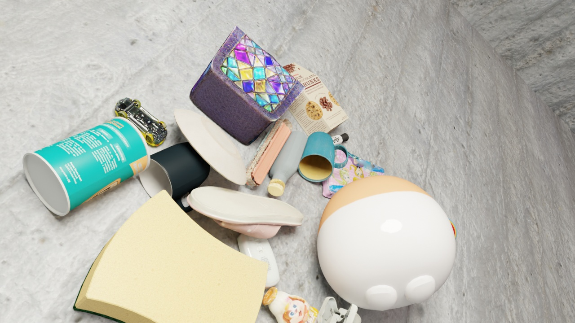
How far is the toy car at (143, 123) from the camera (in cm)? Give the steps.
Endpoints: (119, 100), (164, 140)
Actual span: about 11.1 cm
Apparent span = sqrt((164 - 119)^2 + (140 - 100)^2) = 60 px
Focal length: about 410 px
Distance from the camera = focal length * actual span / apparent span = 410 * 11.1 / 60 = 75.8 cm
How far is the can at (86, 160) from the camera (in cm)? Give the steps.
Endpoints: (32, 190), (142, 135)
Actual span: about 18.8 cm
Apparent span = sqrt((142 - 32)^2 + (190 - 135)^2) = 123 px
Distance from the camera = focal length * actual span / apparent span = 410 * 18.8 / 123 = 62.7 cm
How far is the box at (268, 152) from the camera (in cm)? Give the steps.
Endpoints: (286, 118), (248, 186)
Actual span: about 16.6 cm
Apparent span = sqrt((286 - 248)^2 + (186 - 118)^2) = 78 px
Distance from the camera = focal length * actual span / apparent span = 410 * 16.6 / 78 = 87.3 cm
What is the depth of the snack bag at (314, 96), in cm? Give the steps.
Endpoints: (283, 65), (331, 130)
Actual span: about 20.5 cm
Apparent span = sqrt((331 - 283)^2 + (130 - 65)^2) = 81 px
Distance from the camera = focal length * actual span / apparent span = 410 * 20.5 / 81 = 103.8 cm
